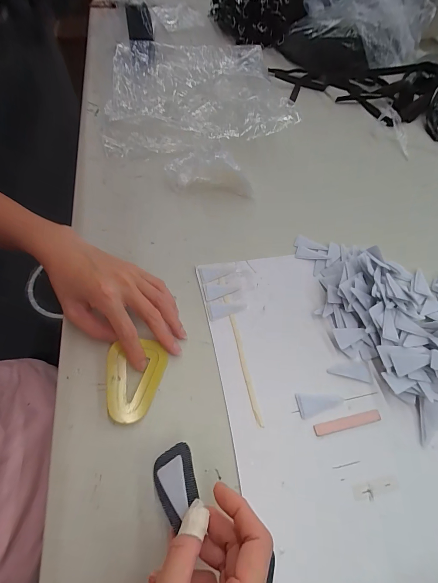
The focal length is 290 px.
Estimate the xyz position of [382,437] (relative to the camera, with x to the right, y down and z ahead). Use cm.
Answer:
(16.7, 14.8, 29.4)

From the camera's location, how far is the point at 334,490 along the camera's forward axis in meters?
0.27

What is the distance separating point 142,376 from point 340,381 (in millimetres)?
218

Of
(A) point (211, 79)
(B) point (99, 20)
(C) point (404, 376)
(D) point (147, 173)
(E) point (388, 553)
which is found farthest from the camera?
(B) point (99, 20)

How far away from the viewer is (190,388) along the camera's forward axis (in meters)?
0.31

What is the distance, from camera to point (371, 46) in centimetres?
71.7

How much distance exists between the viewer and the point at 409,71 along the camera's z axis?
0.71 metres

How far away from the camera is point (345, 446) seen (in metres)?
0.29

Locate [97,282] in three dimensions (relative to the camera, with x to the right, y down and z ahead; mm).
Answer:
(-122, -9, 290)

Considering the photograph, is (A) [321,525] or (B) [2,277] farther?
(B) [2,277]

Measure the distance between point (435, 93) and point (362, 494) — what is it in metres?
0.84

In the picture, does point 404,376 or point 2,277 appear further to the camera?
point 2,277

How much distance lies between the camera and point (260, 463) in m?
0.28

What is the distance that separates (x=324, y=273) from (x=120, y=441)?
32.1 centimetres

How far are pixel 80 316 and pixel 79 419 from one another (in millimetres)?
103

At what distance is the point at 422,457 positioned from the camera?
0.29 m

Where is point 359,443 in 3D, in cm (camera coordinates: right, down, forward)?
(14.1, 15.3, 29.0)

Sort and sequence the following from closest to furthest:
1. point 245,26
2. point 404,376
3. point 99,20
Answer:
point 404,376, point 245,26, point 99,20

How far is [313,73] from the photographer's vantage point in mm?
792

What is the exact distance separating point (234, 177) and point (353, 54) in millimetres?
574

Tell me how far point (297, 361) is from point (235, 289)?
0.12 metres

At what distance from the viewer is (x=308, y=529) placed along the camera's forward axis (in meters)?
0.25

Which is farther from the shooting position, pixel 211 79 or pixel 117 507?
pixel 211 79
